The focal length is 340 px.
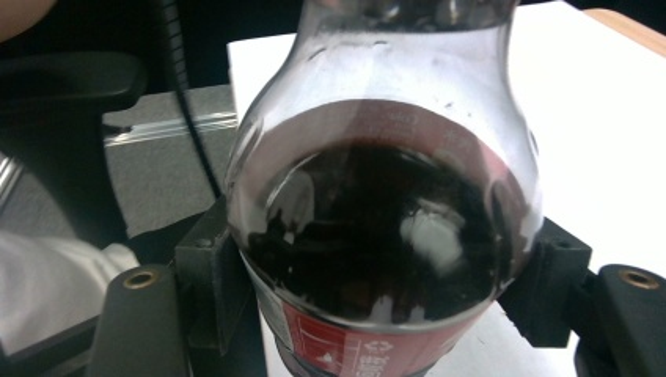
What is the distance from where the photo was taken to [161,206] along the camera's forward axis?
3.551ft

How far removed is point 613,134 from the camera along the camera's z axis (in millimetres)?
311

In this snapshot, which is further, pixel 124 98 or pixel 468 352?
pixel 124 98

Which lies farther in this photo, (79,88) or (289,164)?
(79,88)

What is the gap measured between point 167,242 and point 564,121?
1.343ft

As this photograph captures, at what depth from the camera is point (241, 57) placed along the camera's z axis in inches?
16.38

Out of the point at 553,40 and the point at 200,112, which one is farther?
the point at 200,112

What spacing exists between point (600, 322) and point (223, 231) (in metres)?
0.08

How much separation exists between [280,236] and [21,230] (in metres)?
1.37

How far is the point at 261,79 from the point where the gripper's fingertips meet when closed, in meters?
0.32

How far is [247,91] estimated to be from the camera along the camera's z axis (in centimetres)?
36.9

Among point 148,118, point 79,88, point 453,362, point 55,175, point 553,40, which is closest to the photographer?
point 453,362

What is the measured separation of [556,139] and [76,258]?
16.61 inches

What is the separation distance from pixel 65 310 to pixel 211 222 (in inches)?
8.46

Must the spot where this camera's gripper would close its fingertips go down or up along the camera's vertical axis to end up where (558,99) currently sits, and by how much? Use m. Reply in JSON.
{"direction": "up", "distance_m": 0.097}

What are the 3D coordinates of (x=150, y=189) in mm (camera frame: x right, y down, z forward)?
(-605, 4, 1128)

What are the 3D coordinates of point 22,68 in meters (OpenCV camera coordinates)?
(-0.296, -0.115, 0.325)

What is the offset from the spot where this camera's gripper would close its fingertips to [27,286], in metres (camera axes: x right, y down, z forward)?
(-0.196, 0.054, 0.096)

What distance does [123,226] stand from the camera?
46.5 centimetres

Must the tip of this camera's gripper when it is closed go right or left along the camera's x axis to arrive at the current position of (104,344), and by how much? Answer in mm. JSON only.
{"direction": "left", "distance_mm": 43}

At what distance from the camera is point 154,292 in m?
0.06

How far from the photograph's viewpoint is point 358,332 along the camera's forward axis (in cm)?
6.1

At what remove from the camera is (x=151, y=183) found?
1149mm

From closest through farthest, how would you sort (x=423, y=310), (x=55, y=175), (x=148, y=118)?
1. (x=423, y=310)
2. (x=55, y=175)
3. (x=148, y=118)

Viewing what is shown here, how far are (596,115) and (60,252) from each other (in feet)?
1.60

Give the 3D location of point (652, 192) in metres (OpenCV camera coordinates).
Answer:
(0.251, 0.003, 0.265)

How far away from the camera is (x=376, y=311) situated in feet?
0.20
